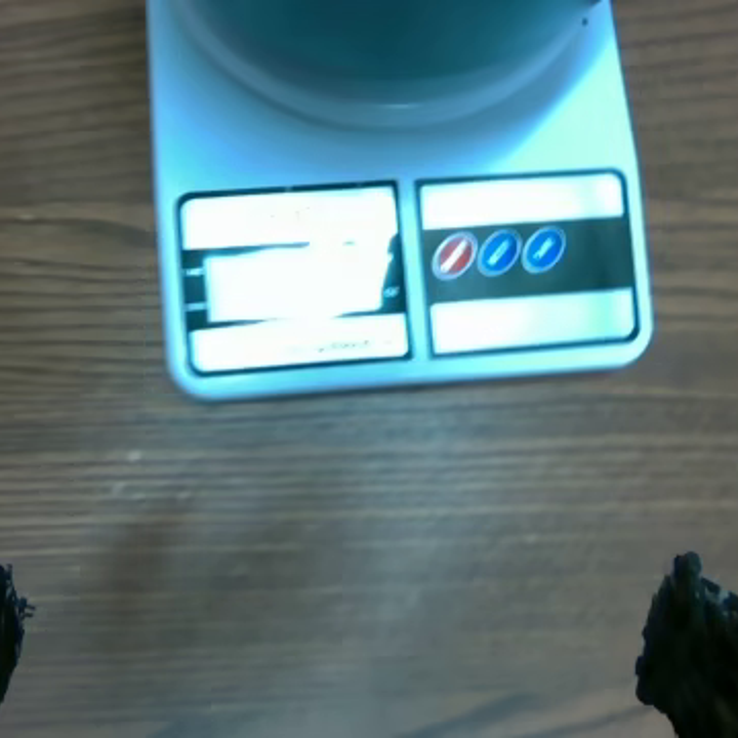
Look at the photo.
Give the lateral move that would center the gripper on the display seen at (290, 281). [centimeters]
1.6 to the left

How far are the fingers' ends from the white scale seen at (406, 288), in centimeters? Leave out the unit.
12.7

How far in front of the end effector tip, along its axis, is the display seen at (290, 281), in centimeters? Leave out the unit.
12.4

